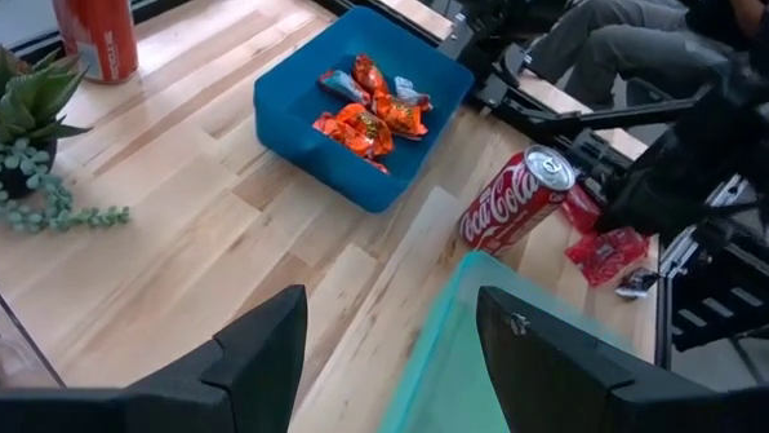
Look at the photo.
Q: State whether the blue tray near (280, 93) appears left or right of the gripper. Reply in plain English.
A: Left, that's it.
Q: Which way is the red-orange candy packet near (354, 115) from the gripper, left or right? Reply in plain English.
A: Left.
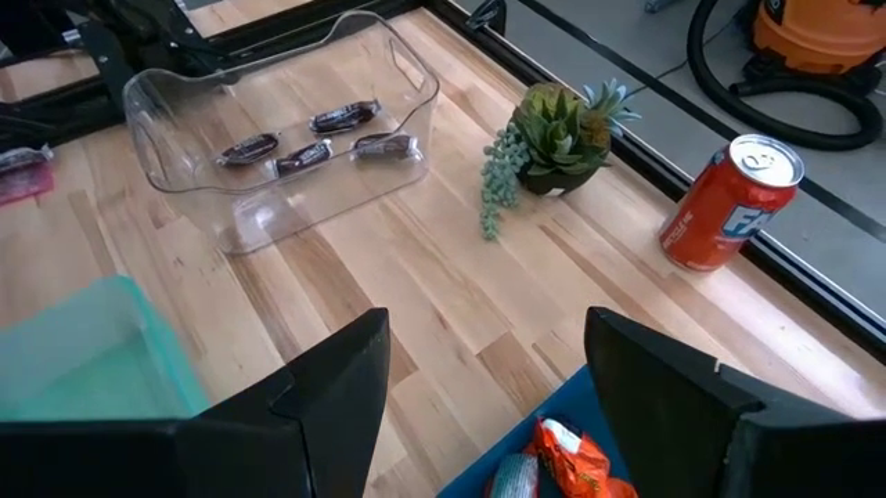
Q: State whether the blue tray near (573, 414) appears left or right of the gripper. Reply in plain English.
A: Right, that's it.
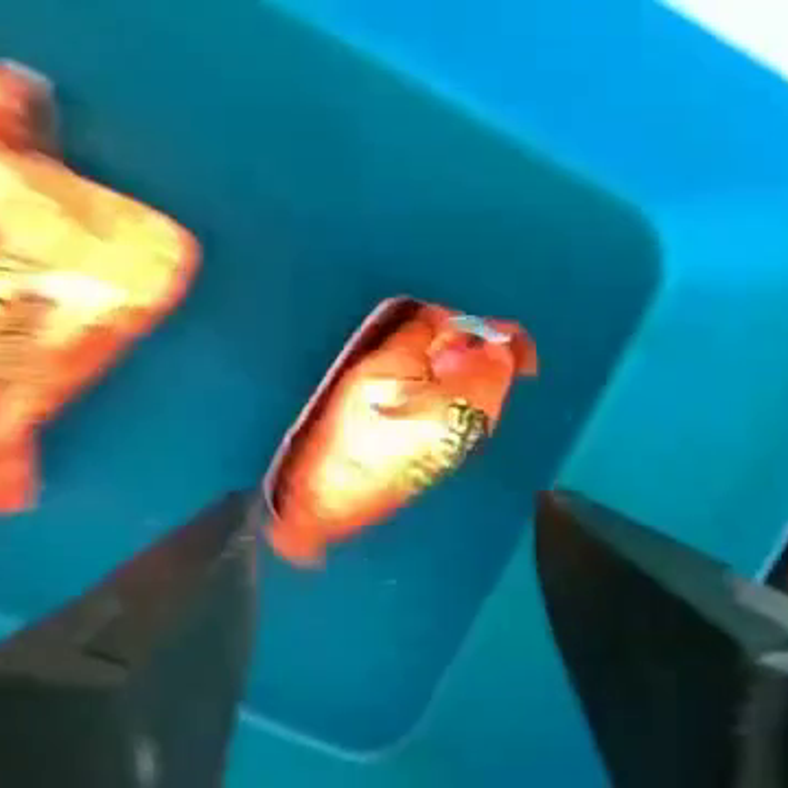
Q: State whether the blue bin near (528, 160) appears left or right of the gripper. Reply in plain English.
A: Right, that's it.
